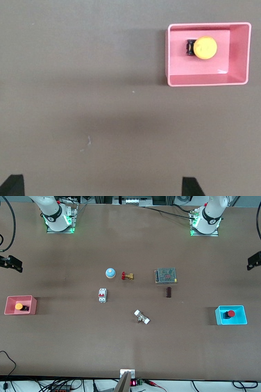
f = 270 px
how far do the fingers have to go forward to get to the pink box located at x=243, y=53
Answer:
Roughly 328mm
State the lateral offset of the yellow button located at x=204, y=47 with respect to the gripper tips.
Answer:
Right by 152mm
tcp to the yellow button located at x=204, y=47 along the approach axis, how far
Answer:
Roughly 303mm
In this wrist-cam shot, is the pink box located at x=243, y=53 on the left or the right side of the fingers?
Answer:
Right
